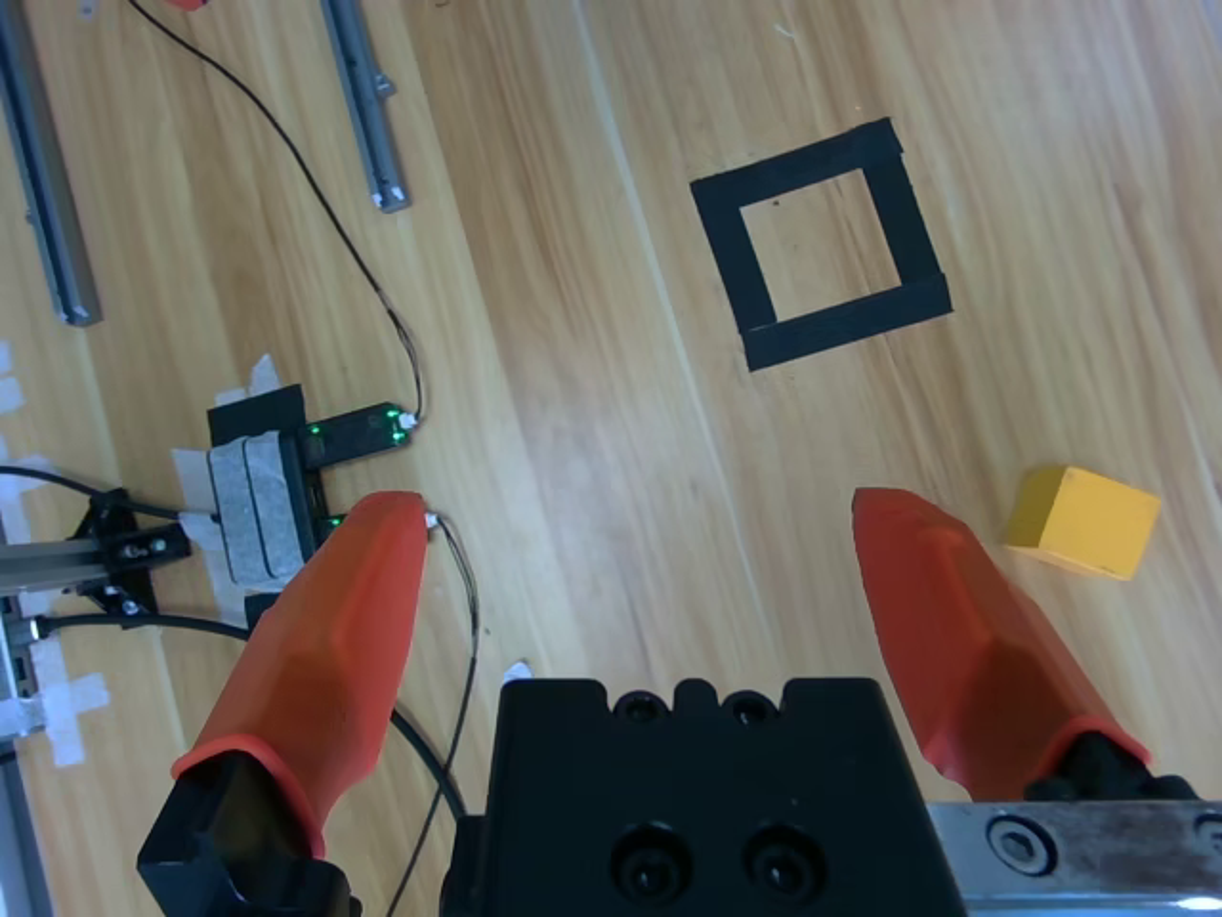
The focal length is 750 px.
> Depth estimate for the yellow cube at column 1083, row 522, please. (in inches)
12.4
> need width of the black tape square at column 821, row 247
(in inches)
3.9
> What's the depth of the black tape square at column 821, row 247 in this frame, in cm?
37.1
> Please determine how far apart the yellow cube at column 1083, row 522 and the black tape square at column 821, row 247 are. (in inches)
6.8
